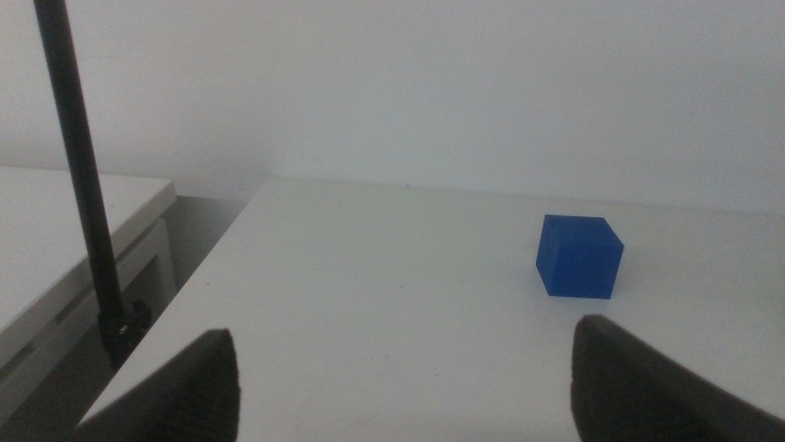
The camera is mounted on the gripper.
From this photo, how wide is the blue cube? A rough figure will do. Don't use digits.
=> seven centimetres
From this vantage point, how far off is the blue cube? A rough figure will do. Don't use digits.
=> forty-four centimetres
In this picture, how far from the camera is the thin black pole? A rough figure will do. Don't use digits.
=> forty-four centimetres
